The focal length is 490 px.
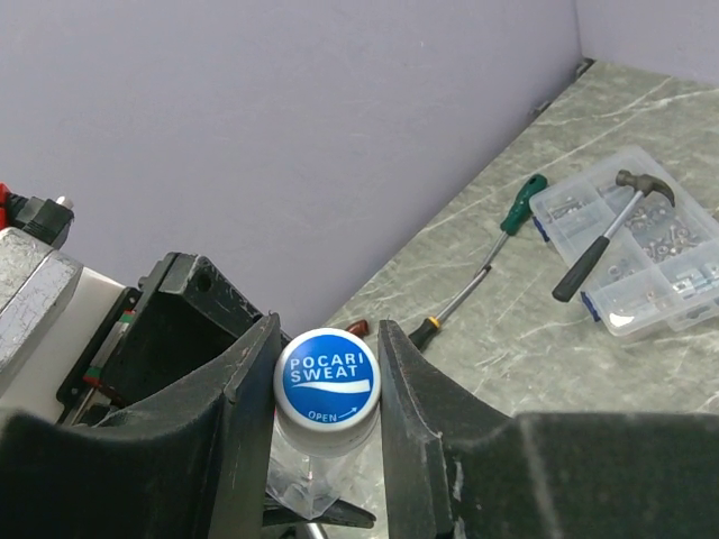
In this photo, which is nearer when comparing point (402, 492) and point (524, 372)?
point (402, 492)

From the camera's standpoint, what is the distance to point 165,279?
19.4 cm

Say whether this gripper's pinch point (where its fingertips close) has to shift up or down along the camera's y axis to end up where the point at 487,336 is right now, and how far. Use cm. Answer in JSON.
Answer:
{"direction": "down", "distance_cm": 6.0}

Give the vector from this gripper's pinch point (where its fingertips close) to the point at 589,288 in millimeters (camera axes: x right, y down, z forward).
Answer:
(241, 1, 347)

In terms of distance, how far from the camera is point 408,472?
0.072 meters

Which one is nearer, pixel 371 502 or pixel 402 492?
pixel 402 492

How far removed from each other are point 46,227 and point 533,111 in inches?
28.92

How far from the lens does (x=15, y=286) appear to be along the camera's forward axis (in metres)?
0.133

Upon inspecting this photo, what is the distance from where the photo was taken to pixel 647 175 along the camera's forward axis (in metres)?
0.513

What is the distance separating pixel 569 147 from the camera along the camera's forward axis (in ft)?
2.164

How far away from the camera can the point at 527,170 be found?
2.212ft

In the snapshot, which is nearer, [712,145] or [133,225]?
[133,225]

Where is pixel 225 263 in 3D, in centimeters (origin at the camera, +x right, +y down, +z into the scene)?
(-16.7, -0.8, 60.2)

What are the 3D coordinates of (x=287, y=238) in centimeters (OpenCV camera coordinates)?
(-9.4, -4.0, 63.2)

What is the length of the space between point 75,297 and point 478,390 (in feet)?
1.490

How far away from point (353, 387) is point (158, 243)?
487mm

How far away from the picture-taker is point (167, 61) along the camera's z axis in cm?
47.0

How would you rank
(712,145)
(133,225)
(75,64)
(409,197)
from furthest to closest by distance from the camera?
(409,197)
(712,145)
(133,225)
(75,64)

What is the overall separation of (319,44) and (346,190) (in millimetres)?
182

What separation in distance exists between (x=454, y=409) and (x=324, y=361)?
0.053 metres

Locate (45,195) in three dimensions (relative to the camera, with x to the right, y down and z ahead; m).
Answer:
(-0.310, -0.073, 0.470)

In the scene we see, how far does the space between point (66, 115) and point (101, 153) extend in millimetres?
45

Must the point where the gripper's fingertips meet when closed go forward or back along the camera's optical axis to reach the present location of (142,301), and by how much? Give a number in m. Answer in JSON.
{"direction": "forward", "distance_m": 0.038}

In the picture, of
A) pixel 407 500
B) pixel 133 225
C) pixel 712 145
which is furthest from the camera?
pixel 712 145

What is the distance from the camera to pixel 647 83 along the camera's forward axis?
65.2 cm

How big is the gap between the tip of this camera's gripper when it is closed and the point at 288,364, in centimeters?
2.6

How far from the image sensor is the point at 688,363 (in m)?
0.456
